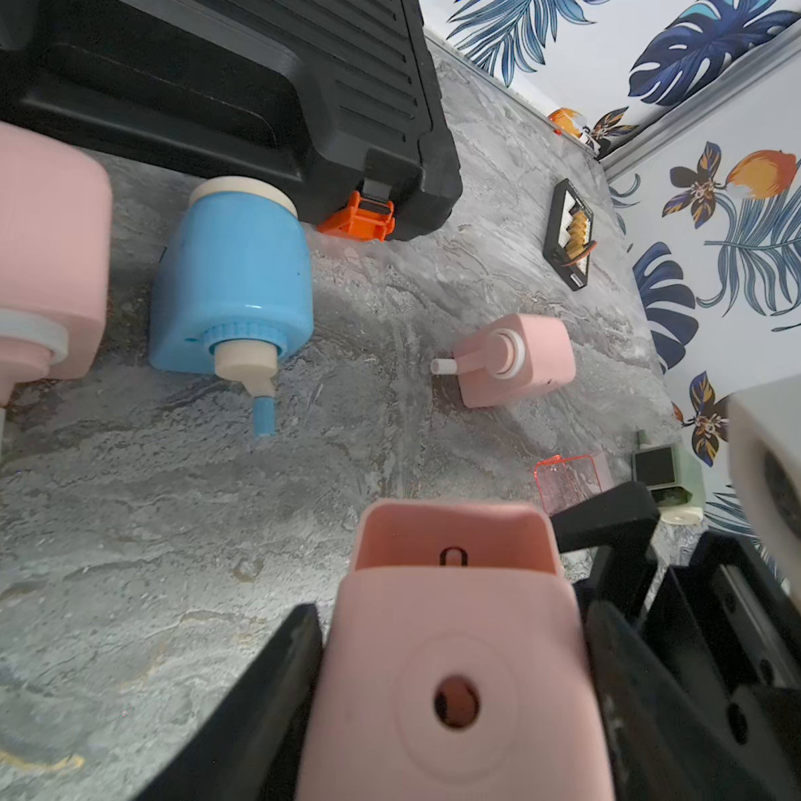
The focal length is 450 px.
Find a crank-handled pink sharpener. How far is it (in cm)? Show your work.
Location: (456, 696)
Edges: (324, 650), (585, 650)
Apparent size = 585 − 324 = 261 px
True size ≈ 4.5 cm
Distance = focal length × true size / apparent size = 450 × 4.5 / 261 = 7.8 cm
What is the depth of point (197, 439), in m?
0.23
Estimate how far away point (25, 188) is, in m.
0.14
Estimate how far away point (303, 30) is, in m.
0.25
